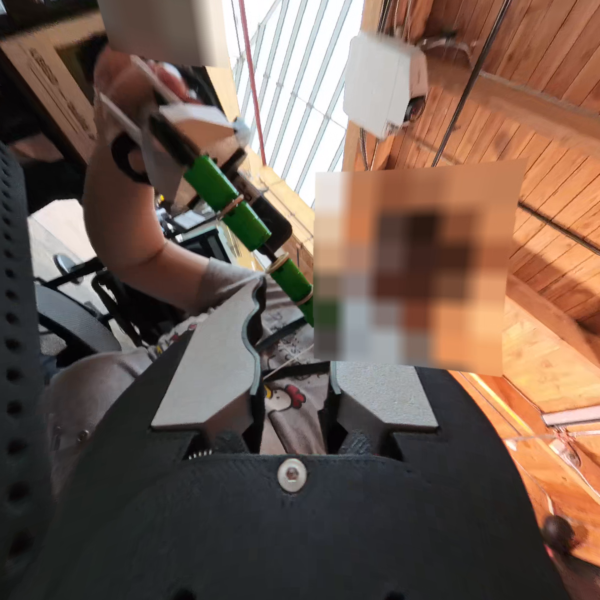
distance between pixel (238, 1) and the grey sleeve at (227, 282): 745.7 cm.
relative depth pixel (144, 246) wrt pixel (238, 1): -459.1 cm.
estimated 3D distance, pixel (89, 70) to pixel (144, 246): 20.1 cm.
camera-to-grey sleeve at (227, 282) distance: 40.7 cm.
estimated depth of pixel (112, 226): 30.5 cm.
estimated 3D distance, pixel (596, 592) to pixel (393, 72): 544.7 cm.
